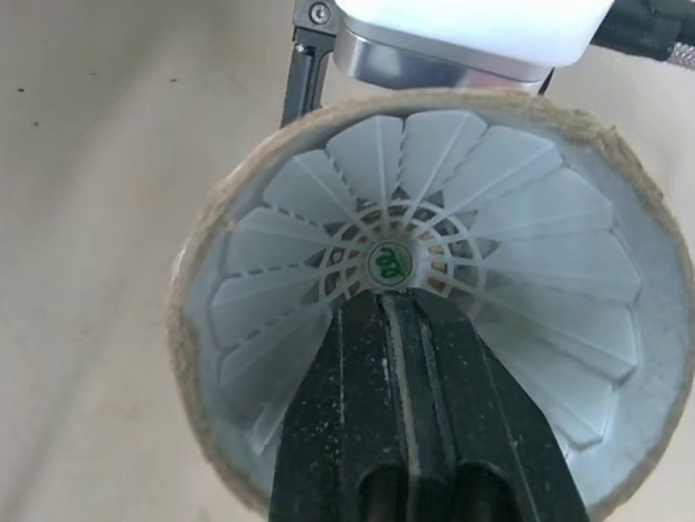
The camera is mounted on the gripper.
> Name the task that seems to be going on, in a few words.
Taking a shuttlecock from a tube
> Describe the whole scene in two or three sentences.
The camera looks into a round tube with a rough, brownish rim, which holds a white feathered shuttlecock with its open end facing the viewer. Black gripper fingers reach in from the bottom, and part of a white and silver device shows at the top. The background is a plain beige surface with a few small dark specks.
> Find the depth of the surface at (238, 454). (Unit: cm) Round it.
8cm
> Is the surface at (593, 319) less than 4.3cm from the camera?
no
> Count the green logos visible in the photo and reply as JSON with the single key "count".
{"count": 1}
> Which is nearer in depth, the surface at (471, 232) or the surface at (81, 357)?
the surface at (471, 232)
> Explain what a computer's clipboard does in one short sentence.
It temporarily holds copied or cut data so that it can be pasted elsewhere.
